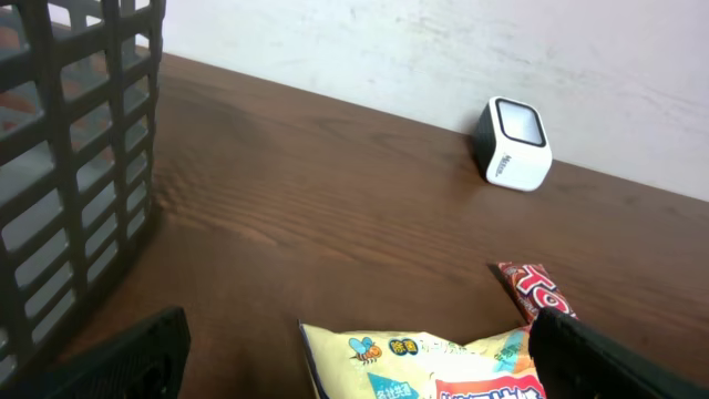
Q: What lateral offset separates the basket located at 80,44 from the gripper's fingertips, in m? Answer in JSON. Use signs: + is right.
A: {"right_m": -0.097}
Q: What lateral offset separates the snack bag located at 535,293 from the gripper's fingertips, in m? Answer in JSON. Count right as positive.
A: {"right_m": 0.162}
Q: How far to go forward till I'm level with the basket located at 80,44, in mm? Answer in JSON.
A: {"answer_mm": 67}
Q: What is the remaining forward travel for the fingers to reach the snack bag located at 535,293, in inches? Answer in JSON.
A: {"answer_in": 7.2}
